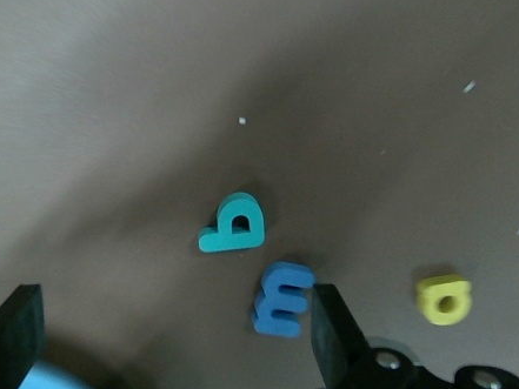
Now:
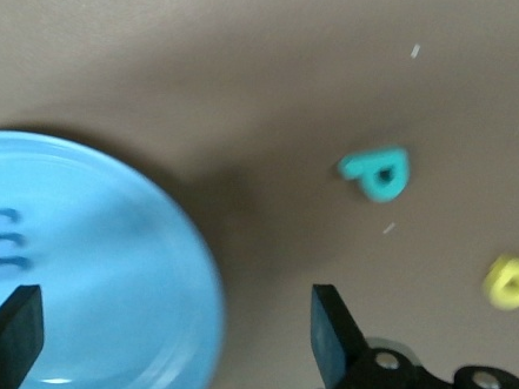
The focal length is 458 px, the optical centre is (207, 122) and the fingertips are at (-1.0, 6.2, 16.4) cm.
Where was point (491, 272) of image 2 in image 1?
[419, 295]
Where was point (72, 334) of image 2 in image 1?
out of view
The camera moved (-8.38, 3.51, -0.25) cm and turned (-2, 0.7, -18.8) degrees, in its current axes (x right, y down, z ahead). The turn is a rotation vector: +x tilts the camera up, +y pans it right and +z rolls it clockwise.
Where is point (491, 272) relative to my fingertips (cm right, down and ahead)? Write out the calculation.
In image 1: (419, 295)
Lens distortion: small
Without the rotation = (419, 295) rotated by (2, -0.7, 18.8) degrees = (346, 333)
Disparity in x = 346 − 491 = -145 px
Pixels from centre = 346 − 207 = 139 px
Depth = (focal length × move right − pixels from centre × move ahead) ÷ disparity = (458 × (-8.38) − 139 × (-0.25)) ÷ (-145) = (-3838.04 − (-34.75)) ÷ (-145) = -3803.29 ÷ (-145) = 26.2 cm
Right of the camera ≈ 16.4 cm
Down from the camera ≈ 8.7 cm
From the fingertips = (right, down, depth) − fingertips = (16.4, 8.7, 26.2) − (-1.0, 6.2, 16.4) = (17.4, 2.5, 9.8) cm
Between the fingers? no
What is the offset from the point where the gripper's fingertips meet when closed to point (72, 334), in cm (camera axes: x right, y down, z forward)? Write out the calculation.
In image 1: out of view, so can't triangulate
Depth ≈ 24.8 cm
Right of the camera ≈ -7.4 cm
Down from the camera ≈ 11.6 cm
From the fingertips = (right, down, depth) − fingertips = (-7.4, 11.6, 24.8) − (-1.0, 6.2, 16.4) = (-6.4, 5.4, 8.4) cm
Between the fingers? no
